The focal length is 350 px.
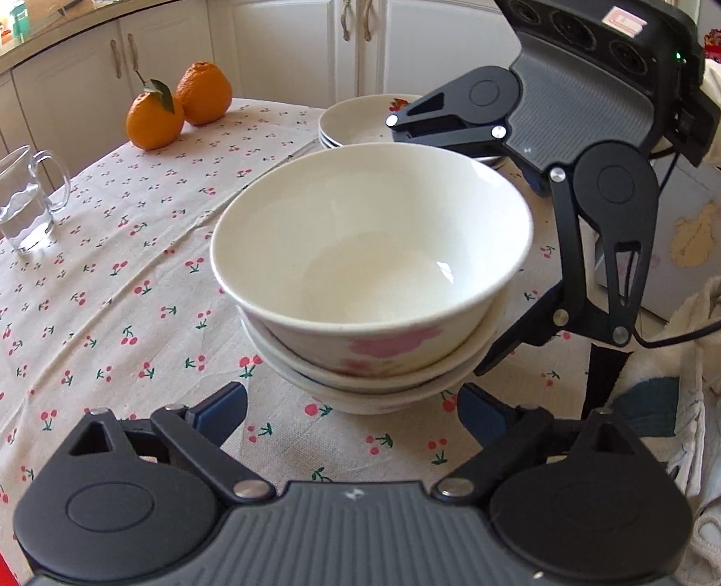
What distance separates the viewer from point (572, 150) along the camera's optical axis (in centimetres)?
12.7

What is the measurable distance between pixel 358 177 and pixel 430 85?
86.4 cm

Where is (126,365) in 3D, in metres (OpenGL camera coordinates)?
(-0.139, -0.042, -0.170)

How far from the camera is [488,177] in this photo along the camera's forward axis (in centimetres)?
12.4

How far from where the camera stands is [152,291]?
0.209 metres

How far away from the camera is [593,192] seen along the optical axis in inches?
4.73

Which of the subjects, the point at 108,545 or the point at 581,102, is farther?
the point at 581,102

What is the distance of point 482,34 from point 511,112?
0.766 m

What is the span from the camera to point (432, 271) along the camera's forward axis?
14.1 centimetres

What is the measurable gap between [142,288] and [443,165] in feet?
0.680

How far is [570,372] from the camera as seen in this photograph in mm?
173

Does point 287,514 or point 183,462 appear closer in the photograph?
point 287,514

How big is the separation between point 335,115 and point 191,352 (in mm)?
264

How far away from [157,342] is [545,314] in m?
0.208

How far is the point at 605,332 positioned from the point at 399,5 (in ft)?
3.108

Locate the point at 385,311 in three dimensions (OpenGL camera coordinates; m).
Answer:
(0.010, -0.007, -0.135)

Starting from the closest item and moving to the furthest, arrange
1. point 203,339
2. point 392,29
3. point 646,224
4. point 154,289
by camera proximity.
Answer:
point 646,224
point 203,339
point 154,289
point 392,29

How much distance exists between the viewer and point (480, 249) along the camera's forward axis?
122mm

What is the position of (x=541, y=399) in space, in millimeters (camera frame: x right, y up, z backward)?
(98, -57, -163)

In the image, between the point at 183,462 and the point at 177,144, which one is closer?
the point at 183,462

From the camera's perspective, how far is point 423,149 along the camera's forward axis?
14.3 cm

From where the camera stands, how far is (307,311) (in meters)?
0.136

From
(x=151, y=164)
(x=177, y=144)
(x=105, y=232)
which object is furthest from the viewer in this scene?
(x=177, y=144)
